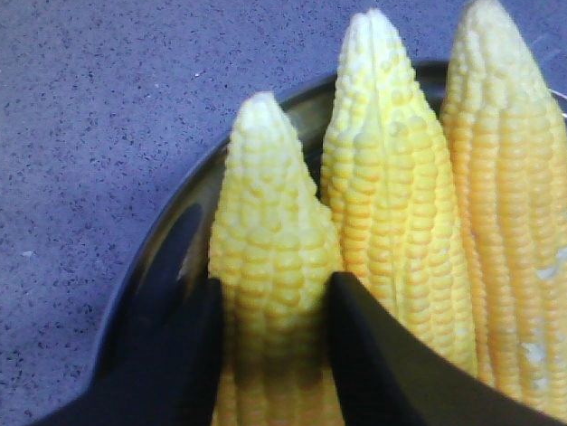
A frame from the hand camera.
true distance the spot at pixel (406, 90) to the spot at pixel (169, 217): 78 millimetres
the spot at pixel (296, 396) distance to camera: 91 millimetres
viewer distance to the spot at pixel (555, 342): 158 millimetres
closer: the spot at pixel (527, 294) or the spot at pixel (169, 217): the spot at pixel (169, 217)
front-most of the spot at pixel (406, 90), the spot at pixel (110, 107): the spot at pixel (406, 90)
